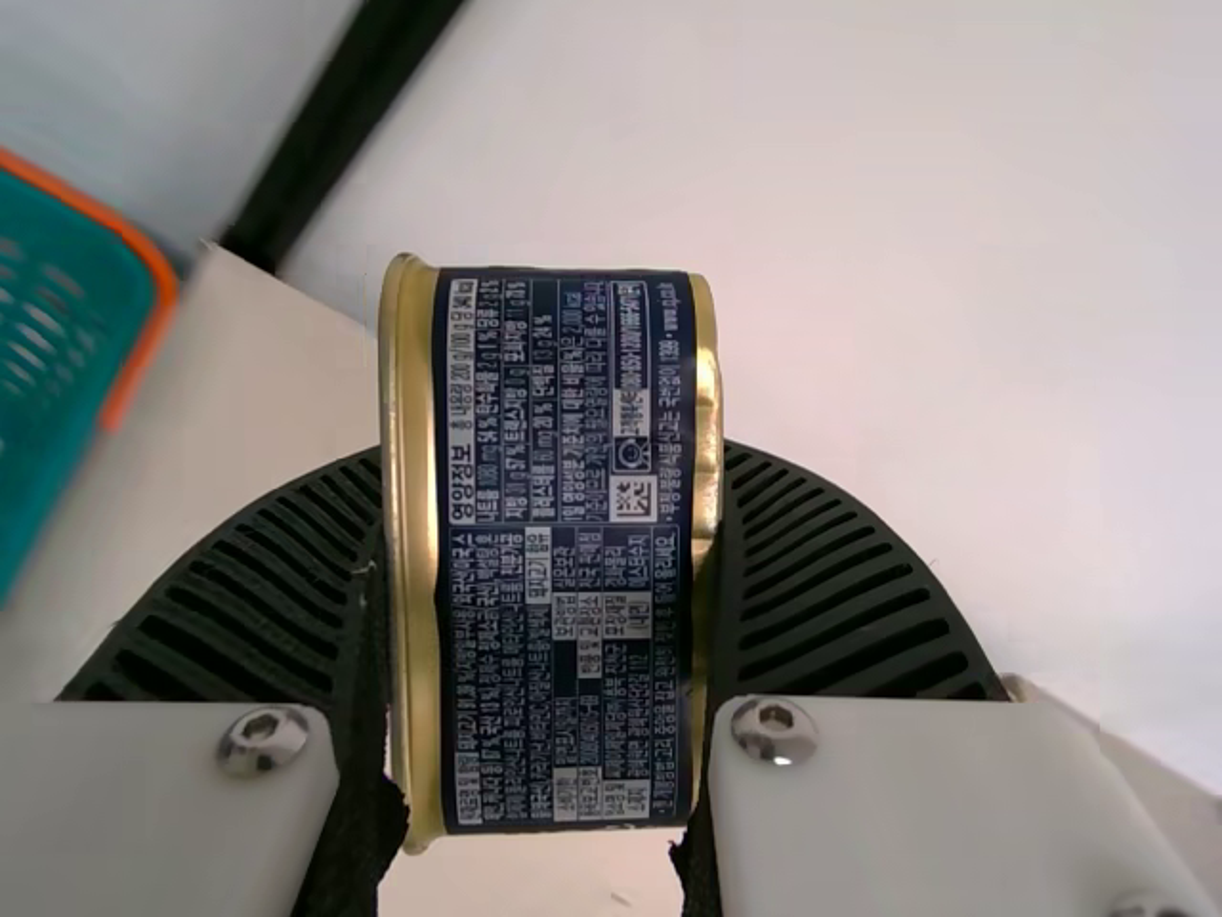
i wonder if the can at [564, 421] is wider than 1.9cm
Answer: Yes
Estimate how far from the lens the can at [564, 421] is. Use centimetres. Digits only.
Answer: 10.2
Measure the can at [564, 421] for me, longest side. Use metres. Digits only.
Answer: 0.080
